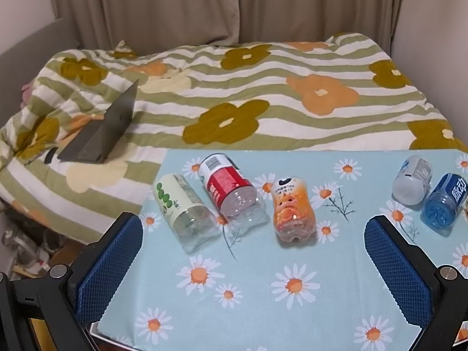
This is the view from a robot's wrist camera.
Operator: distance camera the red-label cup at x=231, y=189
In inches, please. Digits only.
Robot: 14.7
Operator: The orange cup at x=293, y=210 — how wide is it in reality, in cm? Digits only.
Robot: 5.2
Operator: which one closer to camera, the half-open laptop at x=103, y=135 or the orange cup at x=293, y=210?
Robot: orange cup
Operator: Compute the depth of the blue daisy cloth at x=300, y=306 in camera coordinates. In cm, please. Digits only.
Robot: 28.8
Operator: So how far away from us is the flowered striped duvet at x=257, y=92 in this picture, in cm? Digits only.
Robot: 98.2
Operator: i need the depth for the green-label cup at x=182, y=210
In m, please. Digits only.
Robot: 0.348
